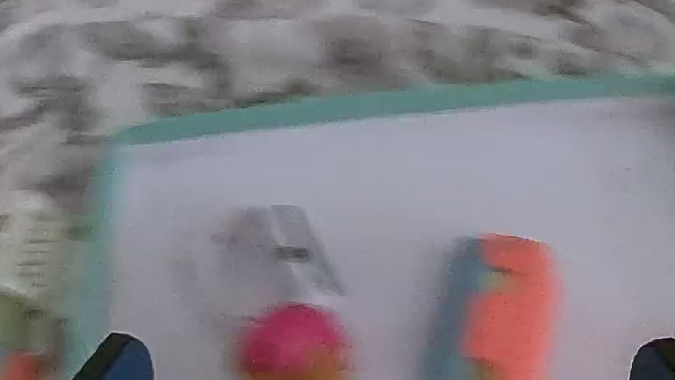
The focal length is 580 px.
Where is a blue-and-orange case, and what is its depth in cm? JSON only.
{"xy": [494, 326], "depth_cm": 20.6}
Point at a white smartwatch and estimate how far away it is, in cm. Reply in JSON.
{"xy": [283, 250], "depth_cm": 21.4}
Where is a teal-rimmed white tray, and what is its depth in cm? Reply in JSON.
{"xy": [396, 105], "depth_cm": 26.7}
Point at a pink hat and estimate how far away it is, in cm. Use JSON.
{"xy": [292, 338], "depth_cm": 19.0}
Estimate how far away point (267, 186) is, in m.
0.268
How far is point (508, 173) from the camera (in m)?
0.267
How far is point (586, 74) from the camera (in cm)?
29.9
